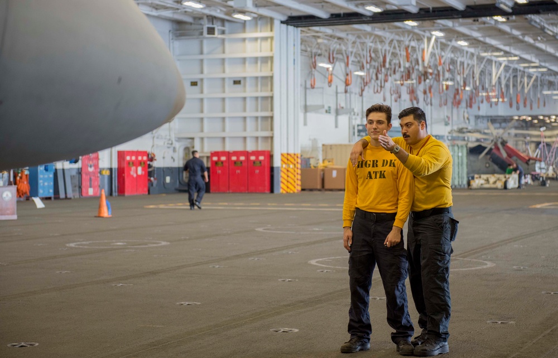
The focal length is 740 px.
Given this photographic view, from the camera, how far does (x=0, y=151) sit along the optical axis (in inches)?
92.4

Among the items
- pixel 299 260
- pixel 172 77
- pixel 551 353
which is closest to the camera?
pixel 172 77

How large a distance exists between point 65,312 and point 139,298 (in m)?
0.97

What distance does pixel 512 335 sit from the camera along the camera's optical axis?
6.16 m

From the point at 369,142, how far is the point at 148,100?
3373mm

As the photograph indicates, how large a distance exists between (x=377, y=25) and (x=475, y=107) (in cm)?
3252

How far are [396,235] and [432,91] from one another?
5708 centimetres

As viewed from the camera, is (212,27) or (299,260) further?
(212,27)

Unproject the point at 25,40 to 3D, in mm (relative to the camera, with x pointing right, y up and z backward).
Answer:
(-730, 397, -2123)

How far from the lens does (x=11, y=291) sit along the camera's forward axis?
8422 mm

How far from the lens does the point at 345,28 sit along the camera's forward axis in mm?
38344

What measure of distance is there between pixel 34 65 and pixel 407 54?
32.1 meters

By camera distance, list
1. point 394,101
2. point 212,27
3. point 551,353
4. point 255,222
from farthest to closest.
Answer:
point 394,101 > point 212,27 > point 255,222 > point 551,353

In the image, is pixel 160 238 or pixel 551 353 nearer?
pixel 551 353

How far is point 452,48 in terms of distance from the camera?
4703 cm

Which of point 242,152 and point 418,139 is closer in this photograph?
point 418,139

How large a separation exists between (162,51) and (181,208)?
20983 millimetres

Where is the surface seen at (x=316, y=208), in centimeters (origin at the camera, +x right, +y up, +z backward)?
(119, -93, -2339)

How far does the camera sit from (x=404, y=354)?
5543 mm

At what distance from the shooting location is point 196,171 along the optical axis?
22.8 meters

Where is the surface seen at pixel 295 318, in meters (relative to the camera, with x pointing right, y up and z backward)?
(0.15, -1.31, -6.93)

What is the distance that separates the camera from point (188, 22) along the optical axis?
3534cm

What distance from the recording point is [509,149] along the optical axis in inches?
1785
